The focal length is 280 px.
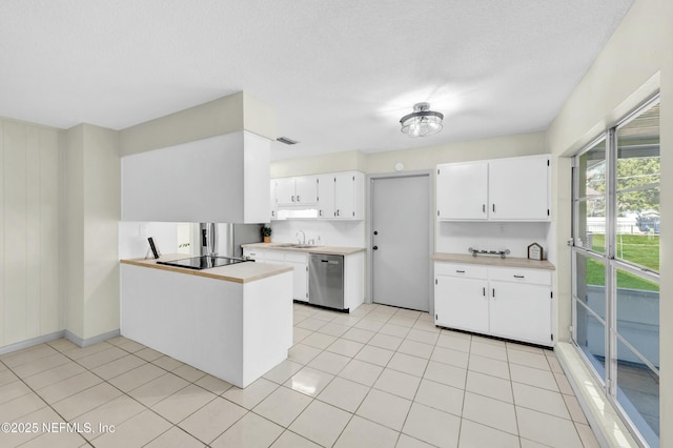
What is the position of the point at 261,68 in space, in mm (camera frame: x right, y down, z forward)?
(-540, -1114, 2031)

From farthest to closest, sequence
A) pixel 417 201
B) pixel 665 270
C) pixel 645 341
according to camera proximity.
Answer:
pixel 417 201
pixel 645 341
pixel 665 270

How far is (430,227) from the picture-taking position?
13.5 ft

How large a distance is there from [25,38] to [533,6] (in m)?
2.81

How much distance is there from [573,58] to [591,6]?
0.53m

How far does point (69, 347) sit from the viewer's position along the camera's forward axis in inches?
122

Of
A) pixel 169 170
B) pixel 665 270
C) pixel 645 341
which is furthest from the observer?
pixel 169 170

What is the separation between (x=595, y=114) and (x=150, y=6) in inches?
109

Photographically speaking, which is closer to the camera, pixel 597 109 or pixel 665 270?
pixel 665 270

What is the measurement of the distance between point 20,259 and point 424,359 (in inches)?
172

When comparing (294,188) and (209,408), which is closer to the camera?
(209,408)

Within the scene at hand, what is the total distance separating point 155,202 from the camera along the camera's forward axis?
307 cm

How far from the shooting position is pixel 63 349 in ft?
9.95

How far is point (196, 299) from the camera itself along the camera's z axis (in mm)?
2572

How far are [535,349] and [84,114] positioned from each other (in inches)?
207

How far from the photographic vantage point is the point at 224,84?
2.27 m

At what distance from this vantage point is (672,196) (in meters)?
1.14

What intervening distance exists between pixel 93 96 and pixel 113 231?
158 centimetres

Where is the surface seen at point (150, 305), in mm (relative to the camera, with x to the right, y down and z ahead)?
(-1966, 863, 2996)

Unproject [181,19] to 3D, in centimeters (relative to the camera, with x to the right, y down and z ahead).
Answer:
(-84, -110, 152)

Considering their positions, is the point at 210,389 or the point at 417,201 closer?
the point at 210,389

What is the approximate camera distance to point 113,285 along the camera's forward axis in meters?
3.35

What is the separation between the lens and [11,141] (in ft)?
9.71
